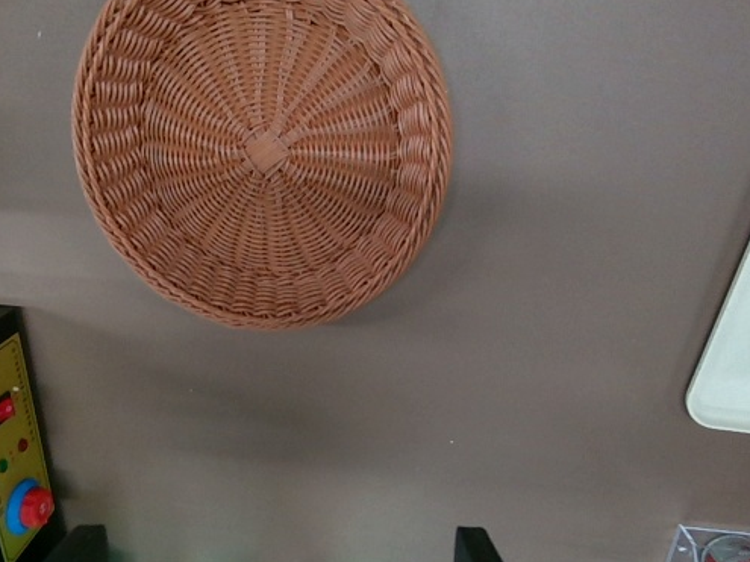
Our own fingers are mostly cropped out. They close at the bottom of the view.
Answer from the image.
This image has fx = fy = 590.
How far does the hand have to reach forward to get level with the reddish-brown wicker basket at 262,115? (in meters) Approx. 0.352 meters.
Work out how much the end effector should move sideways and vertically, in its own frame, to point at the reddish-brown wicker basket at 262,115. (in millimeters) The gripper should go 41 millimeters to the left and 186 millimeters up.
